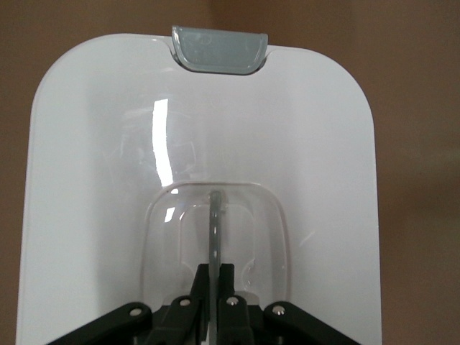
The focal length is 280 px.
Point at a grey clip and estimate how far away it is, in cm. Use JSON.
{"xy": [203, 50], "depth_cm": 18.5}
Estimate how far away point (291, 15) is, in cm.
43.0
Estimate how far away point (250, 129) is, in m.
0.193
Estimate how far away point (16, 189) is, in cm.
31.5
